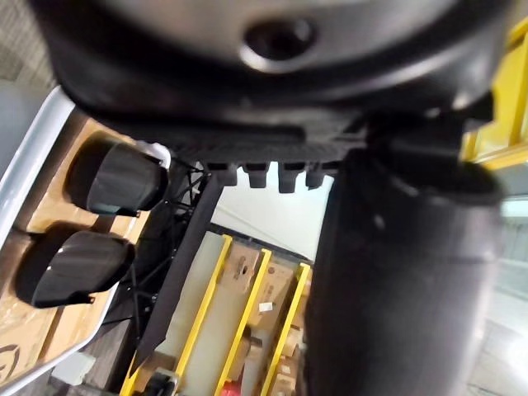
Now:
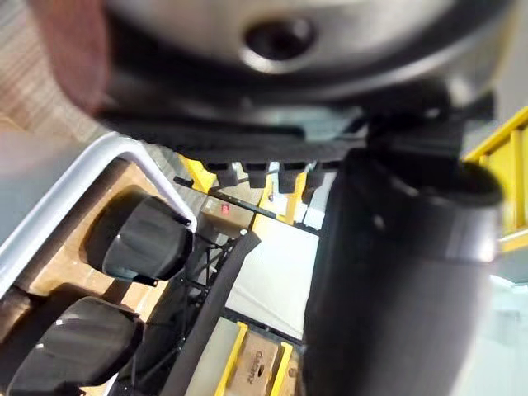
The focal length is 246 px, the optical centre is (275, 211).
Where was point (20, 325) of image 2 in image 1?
[27, 256]
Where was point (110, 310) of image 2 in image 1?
[102, 238]
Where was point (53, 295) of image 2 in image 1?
[49, 232]
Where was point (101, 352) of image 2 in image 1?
[101, 269]
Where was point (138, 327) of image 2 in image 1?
[129, 248]
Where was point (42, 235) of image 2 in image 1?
[27, 185]
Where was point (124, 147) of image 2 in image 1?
hidden
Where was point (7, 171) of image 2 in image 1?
out of view
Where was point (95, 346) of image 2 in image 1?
[94, 265]
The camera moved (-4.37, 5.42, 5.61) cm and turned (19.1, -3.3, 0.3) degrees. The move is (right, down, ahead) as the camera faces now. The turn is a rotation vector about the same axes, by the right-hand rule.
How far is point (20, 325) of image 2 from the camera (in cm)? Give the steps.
Match in image 1: (27, 256)
Lens distortion: too large to triangulate
Depth ≈ 31.0 cm
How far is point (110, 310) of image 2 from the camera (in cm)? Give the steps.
Match in image 1: (102, 238)
Lens distortion: small
Corrected for the turn = (102, 238) rotated by (-19.1, 3.3, -0.3) degrees = (107, 326)
Parallax in y = 326 - 310 = 16 px
Pixels from centre = 326 - 211 = 115 px
Depth = (focal length · move down - pixels from centre · move ahead) / parallax = (246 · 5.42 - 115 · 5.61) / 16 = (1333.32 - 645.15) / 16 = 688.17 / 16 = 43.0 cm
